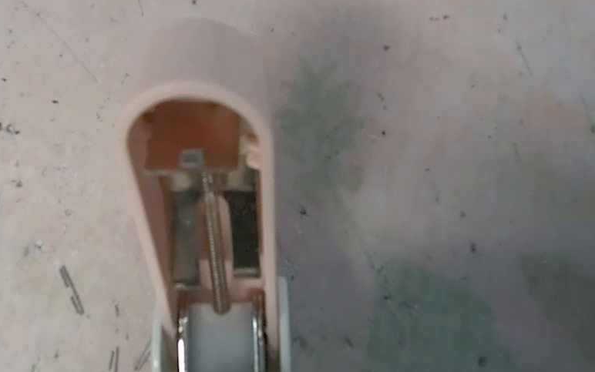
Tell me how far it is between point (52, 216) and point (104, 260). Answer in centimeters.
1.8 cm

Tell me how far it is between point (27, 112) and point (399, 330). Answer in centimeters.
10.9 cm

Tell me how far it is between point (506, 43) and point (15, 209). Answer in centimeters.
13.4 cm

what depth is point (15, 209) at
Answer in centimeters.
Somewhere near 12.7 cm.

depth from camera for point (27, 112)
Answer in centimeters.
That's 13.2 cm.

what depth is point (104, 260) at
Answer in centimeters.
It's 12.7 cm away.

please estimate depth for point (52, 216)
Answer in centimeters.
Looks like 12.8 cm.

